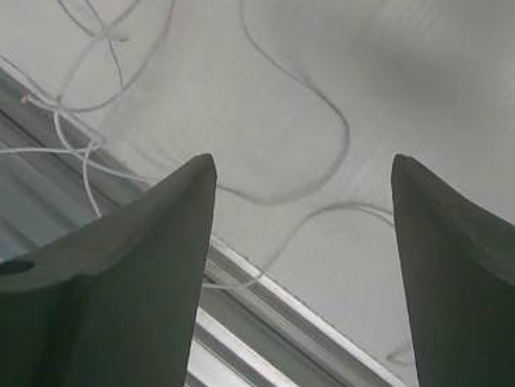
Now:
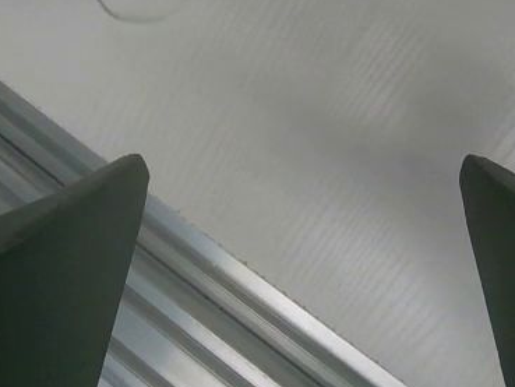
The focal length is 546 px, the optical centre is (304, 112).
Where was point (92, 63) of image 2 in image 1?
[84, 49]
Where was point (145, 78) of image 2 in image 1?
[138, 67]
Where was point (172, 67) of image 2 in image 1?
[165, 57]
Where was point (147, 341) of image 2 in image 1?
hidden
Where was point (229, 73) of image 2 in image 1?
[223, 64]
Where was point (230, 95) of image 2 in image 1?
[226, 88]
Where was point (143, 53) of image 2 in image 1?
[134, 41]
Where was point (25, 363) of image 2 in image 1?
on the gripper
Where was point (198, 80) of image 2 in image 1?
[192, 71]
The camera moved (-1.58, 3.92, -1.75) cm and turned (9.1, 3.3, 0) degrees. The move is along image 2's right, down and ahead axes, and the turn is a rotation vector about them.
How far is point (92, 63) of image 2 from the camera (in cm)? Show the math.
Match in image 1: (84, 49)
Lens distortion: small
With the camera's turn undone = (84, 49) rotated by (-9.1, -3.3, 0) degrees = (48, 136)
Disparity in y = 136 - 63 = 73 px
Pixels from centre = 136 - 112 = 24 px
Depth = (focal length * move down - pixels from centre * move ahead) / disparity = (546 * 3.92 - 24 * (-1.75)) / 73 = (2140.32 - (-42)) / 73 = 2182.32 / 73 = 29.9 cm
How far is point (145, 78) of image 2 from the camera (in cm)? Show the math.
Match in image 1: (138, 67)
Lens distortion: small
With the camera's turn undone = (138, 67) rotated by (-9.1, -3.3, 0) degrees = (103, 154)
Disparity in y = 154 - 78 = 76 px
Pixels from centre = 154 - 112 = 42 px
Depth = (focal length * move down - pixels from centre * move ahead) / disparity = (546 * 3.92 - 42 * (-1.75)) / 76 = (2140.32 - (-73.5)) / 76 = 2213.82 / 76 = 29.1 cm
